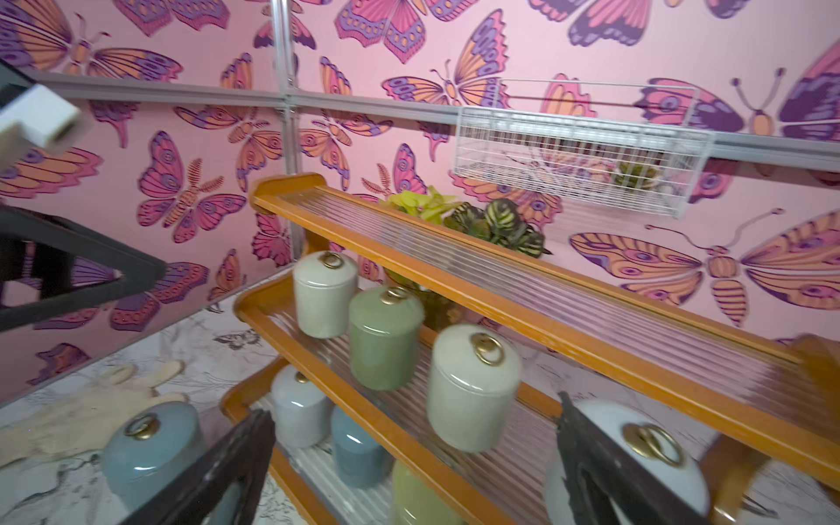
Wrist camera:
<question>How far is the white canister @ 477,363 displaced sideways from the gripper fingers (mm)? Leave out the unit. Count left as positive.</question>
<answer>-50</answer>
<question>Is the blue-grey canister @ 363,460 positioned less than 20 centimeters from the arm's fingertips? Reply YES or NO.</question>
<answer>NO</answer>
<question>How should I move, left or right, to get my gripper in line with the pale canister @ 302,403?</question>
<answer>left</answer>
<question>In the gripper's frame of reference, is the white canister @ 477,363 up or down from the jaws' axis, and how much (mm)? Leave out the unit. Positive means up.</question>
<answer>-88</answer>
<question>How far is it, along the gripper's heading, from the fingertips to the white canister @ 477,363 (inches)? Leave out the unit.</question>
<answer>4.5</answer>
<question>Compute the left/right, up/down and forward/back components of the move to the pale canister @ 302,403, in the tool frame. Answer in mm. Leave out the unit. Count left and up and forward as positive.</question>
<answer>135, -217, 181</answer>
